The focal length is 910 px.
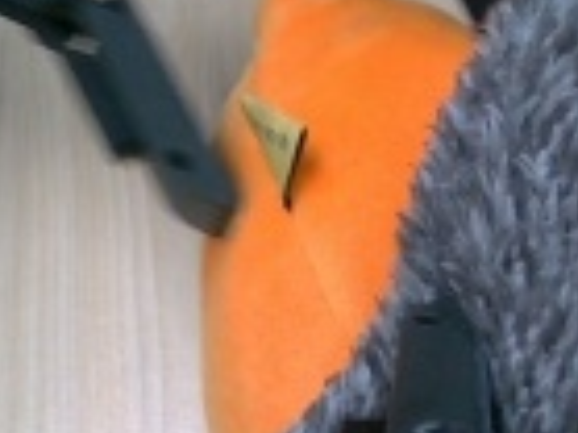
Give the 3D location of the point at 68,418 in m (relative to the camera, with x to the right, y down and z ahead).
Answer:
(-0.055, 0.052, 0.239)

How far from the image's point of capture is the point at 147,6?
37.5cm

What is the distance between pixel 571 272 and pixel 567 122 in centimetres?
1.7

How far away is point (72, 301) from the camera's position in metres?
0.27

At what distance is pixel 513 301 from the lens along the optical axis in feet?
0.28

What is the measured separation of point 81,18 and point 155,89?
1.7 cm

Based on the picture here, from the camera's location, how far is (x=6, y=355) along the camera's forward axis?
25.9 cm

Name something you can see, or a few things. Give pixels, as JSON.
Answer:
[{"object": "orange plush", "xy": [330, 222]}]

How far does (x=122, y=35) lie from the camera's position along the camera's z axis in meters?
0.15

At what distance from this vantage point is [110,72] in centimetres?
15.2

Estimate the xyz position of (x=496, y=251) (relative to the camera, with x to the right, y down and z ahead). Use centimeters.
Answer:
(2.1, 0.4, 8.9)

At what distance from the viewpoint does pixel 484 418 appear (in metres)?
0.07

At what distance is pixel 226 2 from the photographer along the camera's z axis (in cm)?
36.7
